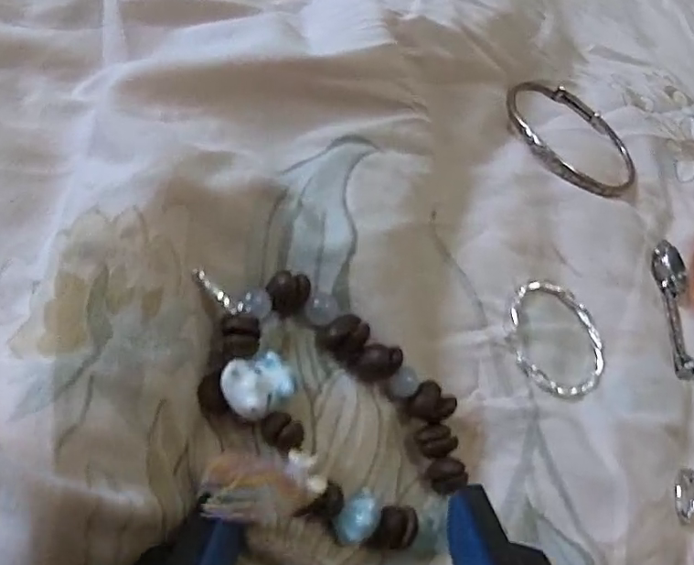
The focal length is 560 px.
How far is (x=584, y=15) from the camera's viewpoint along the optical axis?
340 mm

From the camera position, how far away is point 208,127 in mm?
141

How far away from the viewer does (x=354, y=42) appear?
175 millimetres

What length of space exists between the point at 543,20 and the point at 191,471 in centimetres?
28.7

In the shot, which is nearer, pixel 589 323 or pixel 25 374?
pixel 25 374

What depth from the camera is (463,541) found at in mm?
97

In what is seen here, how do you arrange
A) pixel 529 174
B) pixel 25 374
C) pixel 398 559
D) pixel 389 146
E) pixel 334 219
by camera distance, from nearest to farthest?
pixel 25 374 < pixel 398 559 < pixel 334 219 < pixel 389 146 < pixel 529 174

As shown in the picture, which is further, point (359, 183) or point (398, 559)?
point (359, 183)

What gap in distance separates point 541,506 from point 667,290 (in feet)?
0.404

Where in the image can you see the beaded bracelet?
[353,367]

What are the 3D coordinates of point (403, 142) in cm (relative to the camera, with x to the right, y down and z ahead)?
(1.8, -4.4, 17.3)

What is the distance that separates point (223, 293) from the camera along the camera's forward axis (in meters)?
0.120

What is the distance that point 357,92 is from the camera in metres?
0.170

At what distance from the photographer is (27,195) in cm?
12.0

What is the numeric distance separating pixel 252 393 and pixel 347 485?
0.095 feet

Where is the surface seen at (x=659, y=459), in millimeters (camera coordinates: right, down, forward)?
(102, 54, 155)

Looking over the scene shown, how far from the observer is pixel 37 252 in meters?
0.110
